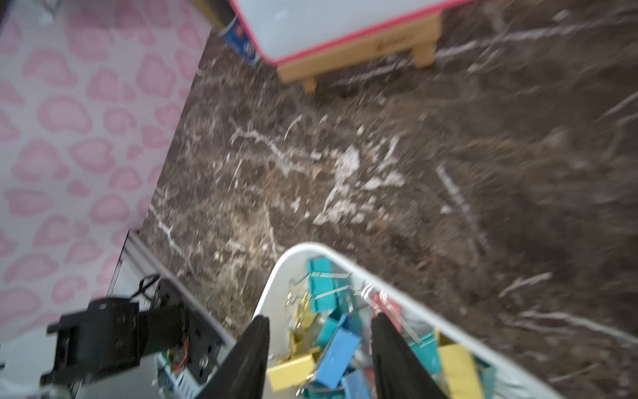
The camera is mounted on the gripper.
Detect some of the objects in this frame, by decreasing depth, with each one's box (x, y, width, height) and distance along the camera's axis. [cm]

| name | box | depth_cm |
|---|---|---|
| blue binder clip | [307, 258, 45, 55] | 23.9 |
| blue binder clip | [335, 286, 28, 49] | 23.2 |
| blue binder clip | [316, 311, 31, 38] | 21.3 |
| yellow binder clip | [266, 353, 50, 39] | 20.7 |
| blue binder clip | [315, 328, 46, 61] | 19.4 |
| teal binder clip | [409, 333, 32, 42] | 18.8 |
| white plastic bin | [255, 242, 307, 157] | 17.2 |
| blue binder clip | [474, 356, 22, 43] | 16.6 |

